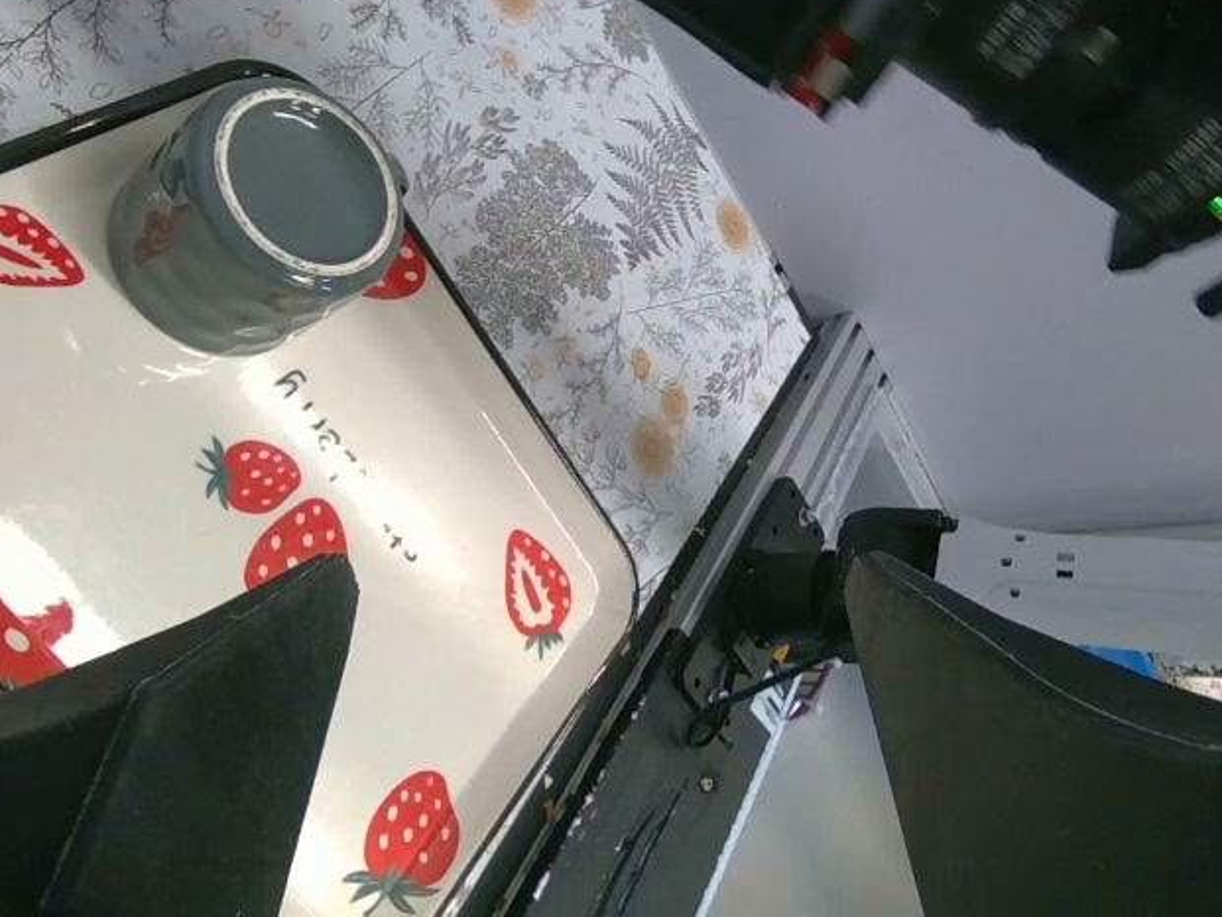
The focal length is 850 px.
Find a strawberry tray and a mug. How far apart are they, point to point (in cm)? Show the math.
Strawberry tray: pixel (65, 475), depth ≈ 31.5 cm
Mug: pixel (256, 217), depth ≈ 29.3 cm
Difference in the image plane ≈ 12.2 cm
Depth difference = 31.5 - 29.3 = 2.2 cm
Distance = √(difference in the image plane² + depth difference²) = √(12.2² + 2.2²) = 12.4 cm
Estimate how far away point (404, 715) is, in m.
0.400
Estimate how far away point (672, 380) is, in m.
0.584
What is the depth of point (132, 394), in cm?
33.6
